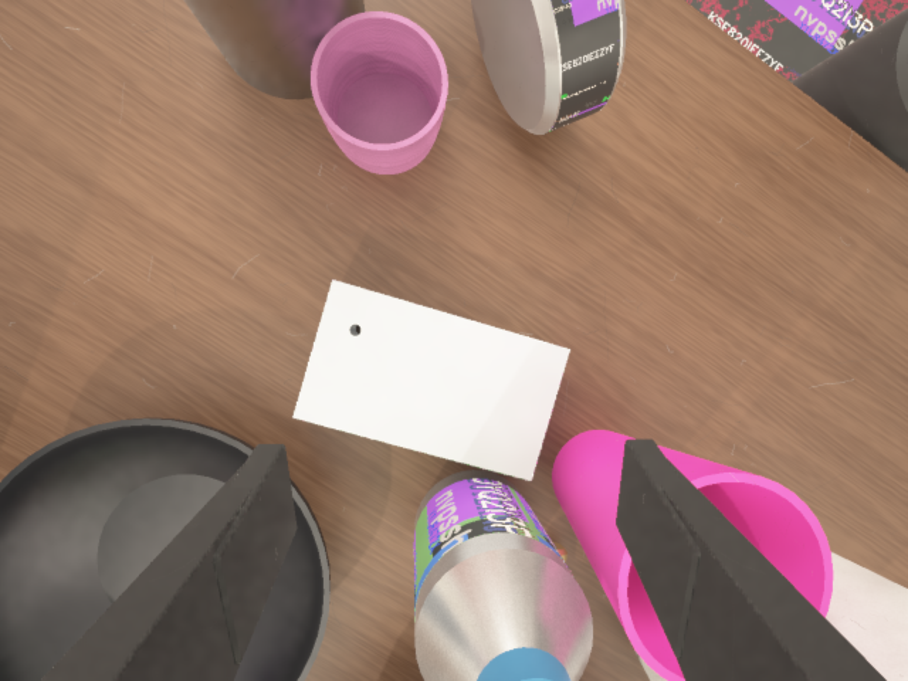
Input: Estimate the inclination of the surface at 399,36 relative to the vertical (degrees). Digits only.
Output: 1
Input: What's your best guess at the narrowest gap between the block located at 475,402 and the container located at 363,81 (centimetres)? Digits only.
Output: 6
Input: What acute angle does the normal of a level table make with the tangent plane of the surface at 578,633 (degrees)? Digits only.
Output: 35
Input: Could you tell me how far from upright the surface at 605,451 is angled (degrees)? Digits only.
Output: 6
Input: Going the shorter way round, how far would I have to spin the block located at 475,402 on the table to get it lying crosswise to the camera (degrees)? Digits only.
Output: 16
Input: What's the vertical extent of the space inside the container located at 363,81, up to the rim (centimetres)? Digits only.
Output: 4
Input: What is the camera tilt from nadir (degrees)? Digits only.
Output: 5
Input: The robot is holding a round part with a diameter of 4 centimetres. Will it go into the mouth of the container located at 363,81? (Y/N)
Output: Y.
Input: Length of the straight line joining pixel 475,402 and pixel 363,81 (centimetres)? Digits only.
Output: 17
